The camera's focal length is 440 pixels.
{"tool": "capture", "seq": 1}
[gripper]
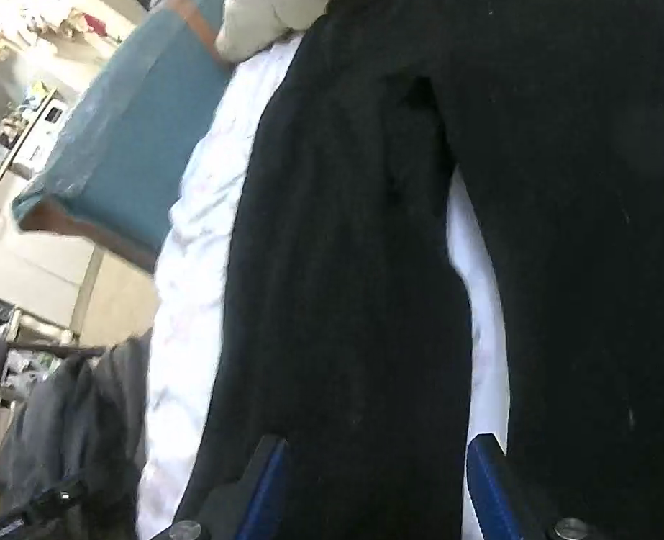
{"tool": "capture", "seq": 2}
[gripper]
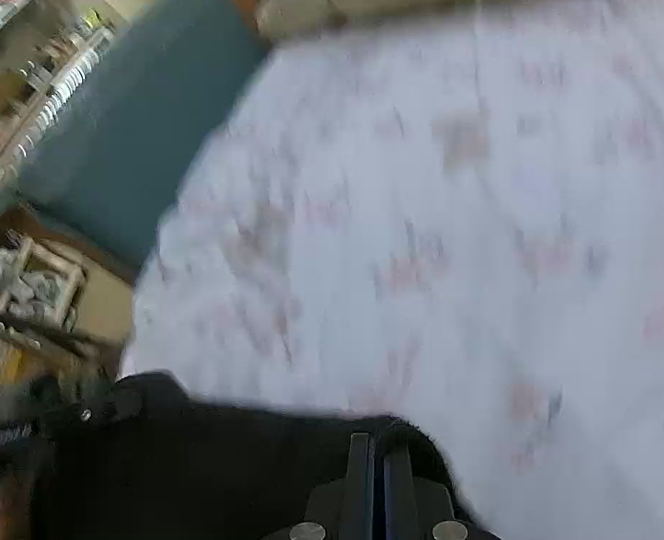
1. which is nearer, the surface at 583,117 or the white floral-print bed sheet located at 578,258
white floral-print bed sheet located at 578,258
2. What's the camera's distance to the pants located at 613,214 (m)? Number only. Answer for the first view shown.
0.193
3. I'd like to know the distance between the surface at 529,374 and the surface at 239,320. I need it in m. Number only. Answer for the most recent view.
0.232
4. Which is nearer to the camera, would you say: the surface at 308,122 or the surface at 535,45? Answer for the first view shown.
surface at 535,45
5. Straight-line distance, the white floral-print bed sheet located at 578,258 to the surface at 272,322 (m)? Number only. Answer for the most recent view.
0.216
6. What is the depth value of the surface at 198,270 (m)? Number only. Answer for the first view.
0.441
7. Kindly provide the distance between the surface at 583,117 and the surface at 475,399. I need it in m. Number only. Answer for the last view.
0.210
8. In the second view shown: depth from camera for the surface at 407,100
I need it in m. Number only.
0.379
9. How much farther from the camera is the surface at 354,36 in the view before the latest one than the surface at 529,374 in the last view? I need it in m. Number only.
0.246
